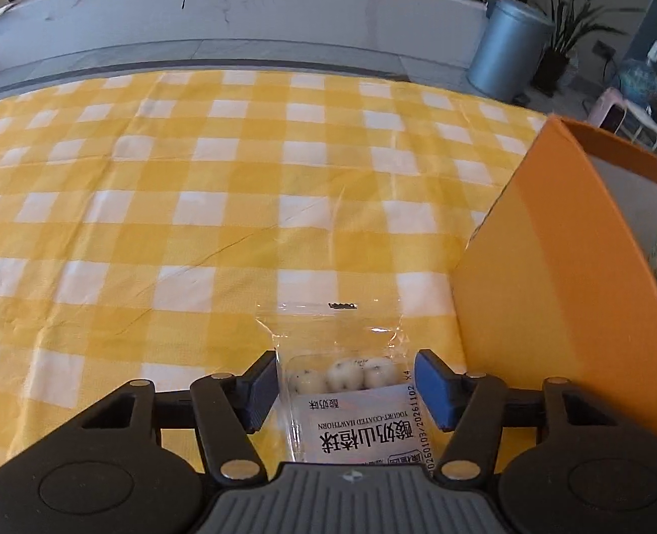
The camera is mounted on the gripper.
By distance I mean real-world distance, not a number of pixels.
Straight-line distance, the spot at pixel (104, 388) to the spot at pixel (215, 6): 1.430 metres.
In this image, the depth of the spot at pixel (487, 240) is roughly 0.168 metres.
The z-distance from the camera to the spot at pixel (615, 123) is 1.174 metres.
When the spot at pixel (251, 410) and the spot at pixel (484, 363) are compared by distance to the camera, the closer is the spot at pixel (251, 410).
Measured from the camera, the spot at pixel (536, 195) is 0.129 metres away.
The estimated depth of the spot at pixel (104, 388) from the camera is 0.146 metres.
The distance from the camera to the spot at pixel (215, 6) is 1.102 metres.
